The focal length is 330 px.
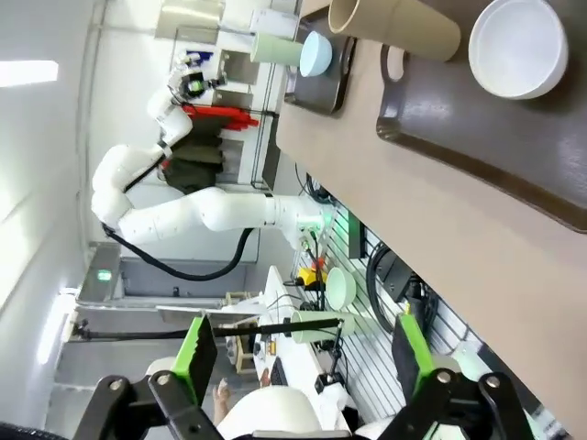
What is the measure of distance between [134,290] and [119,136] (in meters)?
1.887

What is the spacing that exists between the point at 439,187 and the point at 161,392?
406 millimetres

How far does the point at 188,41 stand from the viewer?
2.999 meters

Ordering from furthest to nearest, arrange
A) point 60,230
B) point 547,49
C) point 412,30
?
point 60,230 > point 412,30 > point 547,49

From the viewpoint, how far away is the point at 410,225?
46.1cm

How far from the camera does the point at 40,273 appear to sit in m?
2.470

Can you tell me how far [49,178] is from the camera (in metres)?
2.540

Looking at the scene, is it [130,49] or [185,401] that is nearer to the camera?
[185,401]

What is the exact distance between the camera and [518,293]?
0.890 ft

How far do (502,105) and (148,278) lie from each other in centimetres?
412.3

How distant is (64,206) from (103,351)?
5.103 feet

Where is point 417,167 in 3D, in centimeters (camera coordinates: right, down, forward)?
(18.6, -9.0, 44.2)

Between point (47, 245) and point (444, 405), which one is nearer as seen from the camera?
point (444, 405)

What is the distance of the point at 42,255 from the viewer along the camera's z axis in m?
2.513

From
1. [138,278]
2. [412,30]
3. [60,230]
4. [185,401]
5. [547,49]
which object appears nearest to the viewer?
[185,401]

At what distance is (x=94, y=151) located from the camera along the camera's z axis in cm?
331.3

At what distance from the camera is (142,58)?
300.1 cm

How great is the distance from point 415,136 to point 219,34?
3335mm

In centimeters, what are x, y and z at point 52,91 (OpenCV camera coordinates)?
(-213.8, -127.8, 233.8)

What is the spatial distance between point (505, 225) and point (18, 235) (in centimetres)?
301.4

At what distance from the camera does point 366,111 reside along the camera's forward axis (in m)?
0.576

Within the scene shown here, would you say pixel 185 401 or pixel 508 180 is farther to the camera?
pixel 508 180

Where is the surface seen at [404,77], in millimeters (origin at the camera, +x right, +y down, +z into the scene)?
(184, -237, 458)
